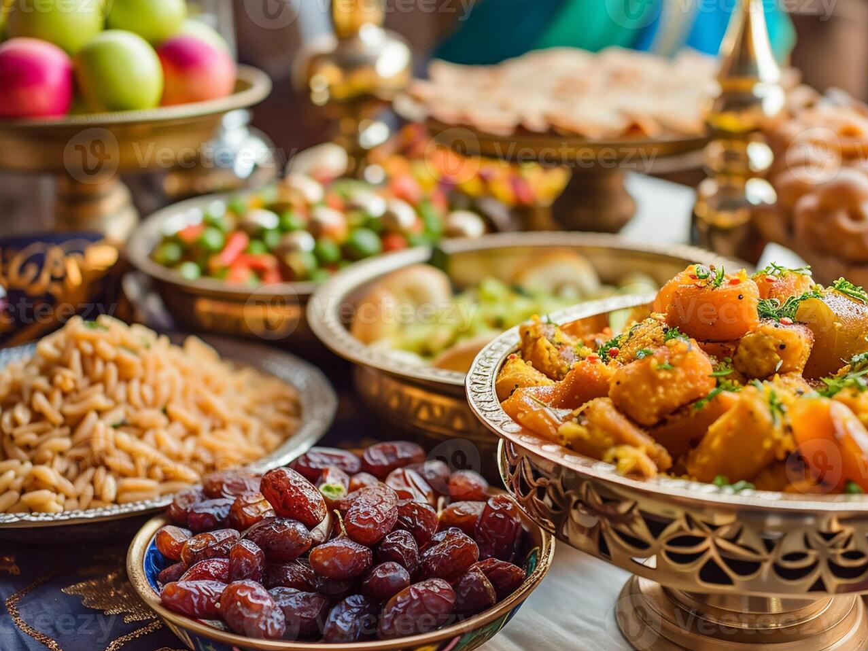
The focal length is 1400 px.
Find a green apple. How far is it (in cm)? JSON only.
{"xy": [119, 72], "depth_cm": 107.2}
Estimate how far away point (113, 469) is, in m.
0.850
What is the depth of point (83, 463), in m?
0.853
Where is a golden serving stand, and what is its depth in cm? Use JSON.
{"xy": [576, 155], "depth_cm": 109.5}
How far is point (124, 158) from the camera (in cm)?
107.9
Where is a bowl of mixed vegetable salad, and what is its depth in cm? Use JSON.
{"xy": [284, 247], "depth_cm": 108.2}
